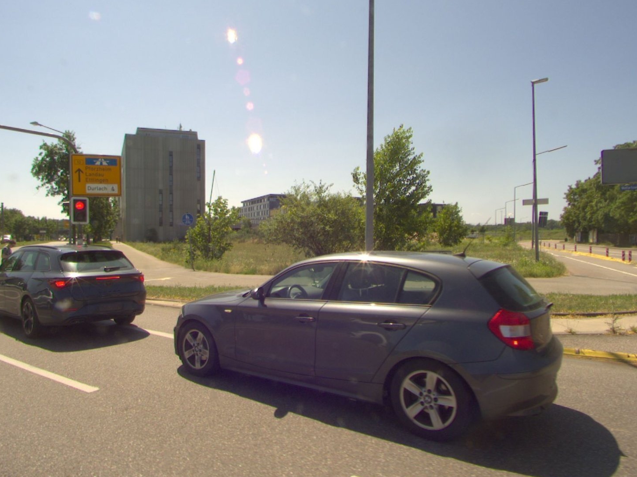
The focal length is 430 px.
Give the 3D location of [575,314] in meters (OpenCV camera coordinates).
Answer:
(5.13, 1.47, 9.15)

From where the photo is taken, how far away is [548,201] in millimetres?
19993

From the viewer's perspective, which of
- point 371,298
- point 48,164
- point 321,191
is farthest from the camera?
point 48,164

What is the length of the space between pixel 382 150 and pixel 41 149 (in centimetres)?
2886

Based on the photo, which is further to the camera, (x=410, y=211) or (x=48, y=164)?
(x=48, y=164)

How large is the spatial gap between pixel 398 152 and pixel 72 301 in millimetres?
15066

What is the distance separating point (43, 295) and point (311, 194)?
591 inches

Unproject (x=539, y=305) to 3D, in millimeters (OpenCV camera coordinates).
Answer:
(1746, 517, 3605)

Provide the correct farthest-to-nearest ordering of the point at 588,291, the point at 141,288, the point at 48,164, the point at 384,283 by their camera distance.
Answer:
the point at 48,164 > the point at 588,291 > the point at 141,288 > the point at 384,283

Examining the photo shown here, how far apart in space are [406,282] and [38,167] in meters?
41.3

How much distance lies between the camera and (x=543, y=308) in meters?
3.60

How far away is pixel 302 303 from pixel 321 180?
50.8ft

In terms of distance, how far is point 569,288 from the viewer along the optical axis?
49.0 ft

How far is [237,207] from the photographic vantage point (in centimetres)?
2319

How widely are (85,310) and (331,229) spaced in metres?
12.4

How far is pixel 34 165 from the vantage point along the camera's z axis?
34.3 metres

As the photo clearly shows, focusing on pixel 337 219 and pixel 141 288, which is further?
pixel 337 219

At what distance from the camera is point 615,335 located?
25.5 feet

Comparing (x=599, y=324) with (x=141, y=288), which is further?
(x=599, y=324)

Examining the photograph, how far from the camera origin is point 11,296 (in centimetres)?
700

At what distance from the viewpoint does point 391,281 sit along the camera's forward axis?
5.14 metres

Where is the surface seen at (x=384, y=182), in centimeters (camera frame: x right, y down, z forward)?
(285, -234, 1916)

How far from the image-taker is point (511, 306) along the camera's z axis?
135 inches
